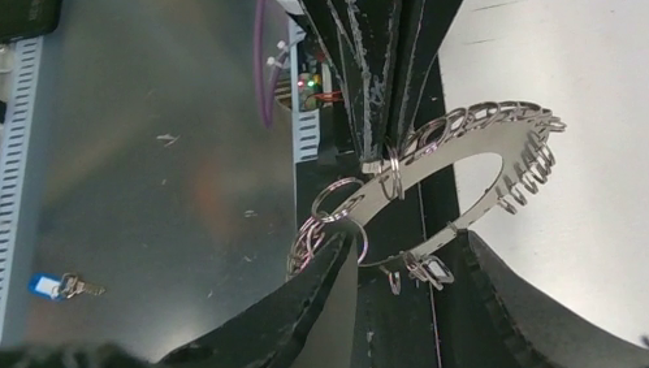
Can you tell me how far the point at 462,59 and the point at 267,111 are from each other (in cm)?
22.0

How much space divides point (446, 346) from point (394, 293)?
0.222ft

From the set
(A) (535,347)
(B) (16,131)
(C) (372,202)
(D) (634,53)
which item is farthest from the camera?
(B) (16,131)

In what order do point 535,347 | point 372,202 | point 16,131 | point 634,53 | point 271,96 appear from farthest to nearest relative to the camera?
point 16,131 > point 271,96 > point 634,53 > point 372,202 > point 535,347

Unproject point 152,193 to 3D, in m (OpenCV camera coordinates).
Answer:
(-0.183, 0.010, 0.647)

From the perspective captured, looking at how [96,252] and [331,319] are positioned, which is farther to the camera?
[96,252]

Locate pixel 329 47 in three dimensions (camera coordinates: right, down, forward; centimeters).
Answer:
(0.2, -4.9, 20.2)

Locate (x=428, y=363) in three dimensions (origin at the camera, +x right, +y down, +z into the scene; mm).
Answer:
(94, 161, 498)

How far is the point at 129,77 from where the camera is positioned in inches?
27.93

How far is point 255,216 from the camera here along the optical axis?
0.596 metres

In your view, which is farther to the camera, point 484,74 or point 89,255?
point 89,255

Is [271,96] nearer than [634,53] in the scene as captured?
No

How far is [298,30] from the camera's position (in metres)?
0.652

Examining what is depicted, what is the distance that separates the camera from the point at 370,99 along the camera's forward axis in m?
0.177

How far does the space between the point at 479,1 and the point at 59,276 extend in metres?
0.543

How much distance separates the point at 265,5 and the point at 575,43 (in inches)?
14.12

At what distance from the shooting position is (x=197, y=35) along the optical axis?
698 mm

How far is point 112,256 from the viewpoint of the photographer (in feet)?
2.092

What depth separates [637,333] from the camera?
0.447 meters

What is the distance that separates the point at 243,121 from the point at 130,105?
15.0 cm

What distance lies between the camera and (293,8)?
0.531 m

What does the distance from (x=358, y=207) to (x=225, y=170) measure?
43.4 cm

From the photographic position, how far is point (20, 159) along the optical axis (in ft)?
2.370
